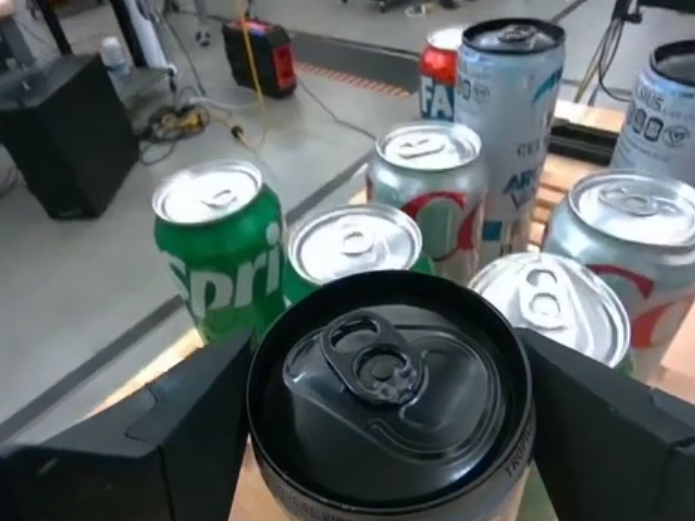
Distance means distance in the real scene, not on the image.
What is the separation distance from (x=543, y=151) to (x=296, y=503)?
0.261m

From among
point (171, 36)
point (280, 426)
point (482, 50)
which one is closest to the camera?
point (280, 426)

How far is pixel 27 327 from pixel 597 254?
1.972 metres

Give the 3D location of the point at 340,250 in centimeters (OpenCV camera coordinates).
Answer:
(-0.3, -0.4, 19.1)

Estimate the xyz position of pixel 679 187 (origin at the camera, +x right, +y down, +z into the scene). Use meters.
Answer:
(0.139, -0.031, 0.204)

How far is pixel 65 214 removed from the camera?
2.159 metres

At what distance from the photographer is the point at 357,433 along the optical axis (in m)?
0.085

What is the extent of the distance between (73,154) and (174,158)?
1.786 feet

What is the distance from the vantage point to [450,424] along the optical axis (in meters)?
0.084

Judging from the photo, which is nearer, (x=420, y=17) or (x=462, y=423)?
(x=462, y=423)

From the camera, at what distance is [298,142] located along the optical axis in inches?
98.79

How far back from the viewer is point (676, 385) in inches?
17.65

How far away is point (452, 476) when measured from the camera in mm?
78

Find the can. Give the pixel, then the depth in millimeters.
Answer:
(387, 376), 89 millimeters

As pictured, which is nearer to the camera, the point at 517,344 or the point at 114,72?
the point at 517,344

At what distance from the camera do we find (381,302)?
10.6 centimetres

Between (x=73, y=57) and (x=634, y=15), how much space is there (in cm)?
229.0

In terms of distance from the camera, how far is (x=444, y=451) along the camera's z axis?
8.1 cm
